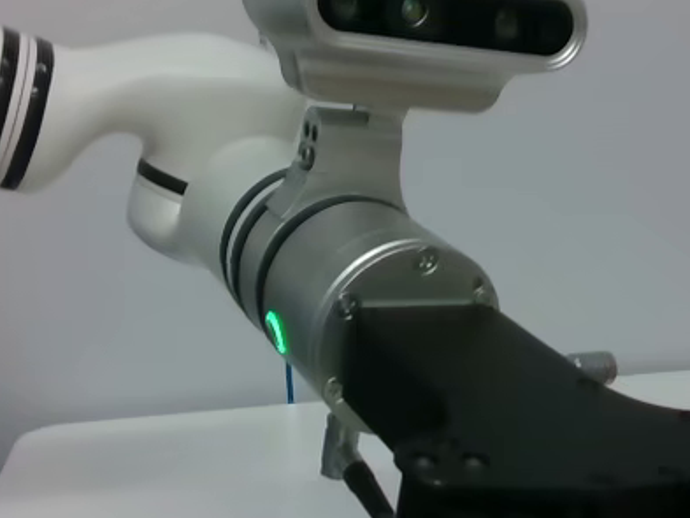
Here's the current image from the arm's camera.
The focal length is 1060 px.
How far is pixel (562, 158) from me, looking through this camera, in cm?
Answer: 75.6 cm.
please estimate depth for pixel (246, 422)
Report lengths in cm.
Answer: 76.1 cm.
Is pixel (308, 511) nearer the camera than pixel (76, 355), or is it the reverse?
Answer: Pixel (308, 511).
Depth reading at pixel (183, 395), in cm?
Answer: 78.7 cm.
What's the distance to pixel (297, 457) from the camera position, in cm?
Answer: 70.4 cm.
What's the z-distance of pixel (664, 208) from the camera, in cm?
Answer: 77.2 cm.
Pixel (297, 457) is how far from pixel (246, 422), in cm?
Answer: 7.0 cm.
